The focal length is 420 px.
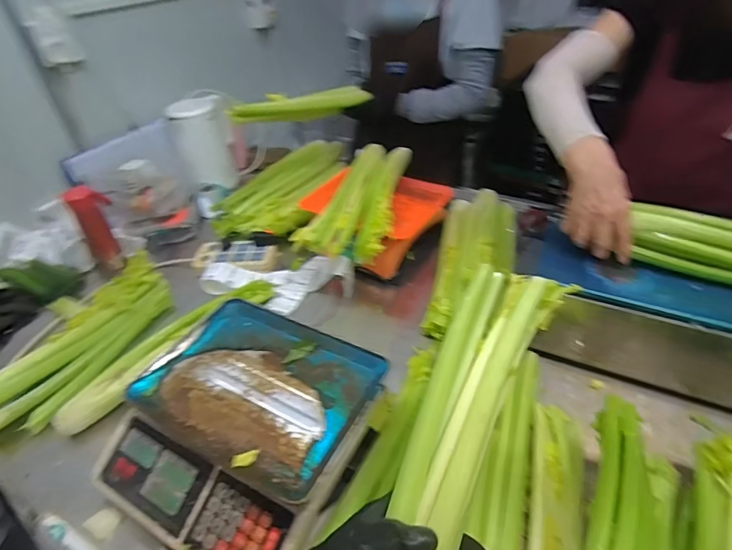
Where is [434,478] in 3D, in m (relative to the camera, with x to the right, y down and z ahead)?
(0.058, 0.171, 0.354)

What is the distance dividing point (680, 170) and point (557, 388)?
58.0 cm

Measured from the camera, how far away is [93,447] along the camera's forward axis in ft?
2.201

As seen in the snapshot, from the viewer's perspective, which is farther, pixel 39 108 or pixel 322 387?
pixel 39 108

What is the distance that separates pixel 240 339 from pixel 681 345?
28.95 inches

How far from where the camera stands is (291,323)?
70.7 centimetres

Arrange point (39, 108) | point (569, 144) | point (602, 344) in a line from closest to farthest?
point (569, 144) → point (602, 344) → point (39, 108)

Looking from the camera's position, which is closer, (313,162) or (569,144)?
(569,144)

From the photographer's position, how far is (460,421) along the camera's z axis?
374 mm

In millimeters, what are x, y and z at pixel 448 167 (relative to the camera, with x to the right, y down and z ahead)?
(258, -334, 1312)

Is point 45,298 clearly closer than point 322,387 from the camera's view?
No

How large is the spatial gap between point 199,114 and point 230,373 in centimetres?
81.8

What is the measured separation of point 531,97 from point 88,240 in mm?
984

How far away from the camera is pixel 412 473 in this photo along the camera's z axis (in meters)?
0.356

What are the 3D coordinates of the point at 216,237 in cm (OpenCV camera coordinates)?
(-37.9, -9.5, 106.8)

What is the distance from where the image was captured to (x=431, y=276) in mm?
925

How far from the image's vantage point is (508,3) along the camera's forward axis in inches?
88.96

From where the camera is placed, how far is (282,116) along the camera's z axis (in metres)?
1.030

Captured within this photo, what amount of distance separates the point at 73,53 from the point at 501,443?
3.863 feet

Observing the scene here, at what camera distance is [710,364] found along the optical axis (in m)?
0.691

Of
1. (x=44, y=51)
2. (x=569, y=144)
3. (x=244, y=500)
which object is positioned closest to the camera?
(x=244, y=500)

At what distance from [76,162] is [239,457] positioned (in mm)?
882

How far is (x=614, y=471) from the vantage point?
0.440 metres
